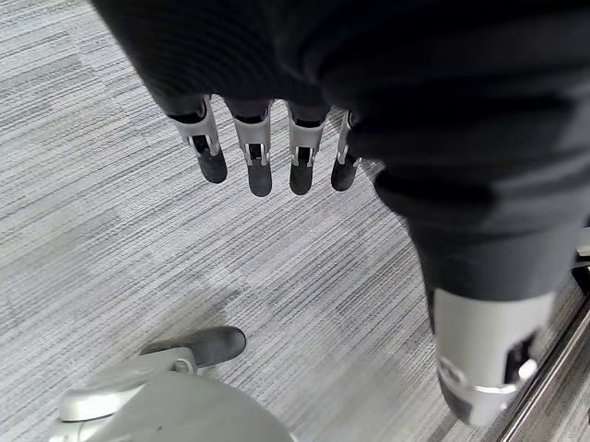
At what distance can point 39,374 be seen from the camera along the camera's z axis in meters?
0.444

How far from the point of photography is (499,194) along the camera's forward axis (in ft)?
0.169

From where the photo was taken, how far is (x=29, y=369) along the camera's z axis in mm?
441

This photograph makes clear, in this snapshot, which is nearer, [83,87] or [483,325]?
[483,325]

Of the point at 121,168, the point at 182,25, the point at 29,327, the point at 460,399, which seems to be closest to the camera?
the point at 182,25

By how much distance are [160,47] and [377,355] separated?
613 millimetres

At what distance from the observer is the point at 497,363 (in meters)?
0.074

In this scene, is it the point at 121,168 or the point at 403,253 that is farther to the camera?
the point at 403,253

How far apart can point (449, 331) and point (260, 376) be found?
50.8 centimetres

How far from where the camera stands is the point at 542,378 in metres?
0.643

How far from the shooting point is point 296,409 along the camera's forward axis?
52.2 cm

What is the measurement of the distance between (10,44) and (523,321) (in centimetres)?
83.5

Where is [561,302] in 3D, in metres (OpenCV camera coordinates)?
(0.644, 0.161, 0.713)

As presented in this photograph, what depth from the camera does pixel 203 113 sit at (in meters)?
0.120

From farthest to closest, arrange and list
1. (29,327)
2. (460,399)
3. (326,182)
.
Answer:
(326,182), (29,327), (460,399)

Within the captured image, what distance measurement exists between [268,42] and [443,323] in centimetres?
8.1

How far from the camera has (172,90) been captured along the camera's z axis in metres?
0.082

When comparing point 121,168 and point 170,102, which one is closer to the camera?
point 170,102

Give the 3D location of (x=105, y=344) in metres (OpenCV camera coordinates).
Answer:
(-0.320, 0.176, 0.473)

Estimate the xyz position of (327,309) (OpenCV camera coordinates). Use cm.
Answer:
(5.2, 14.4, 57.4)

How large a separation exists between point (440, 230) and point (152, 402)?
0.235 metres

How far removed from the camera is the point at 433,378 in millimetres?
599

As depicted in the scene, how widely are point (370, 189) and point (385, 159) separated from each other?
62.1 centimetres
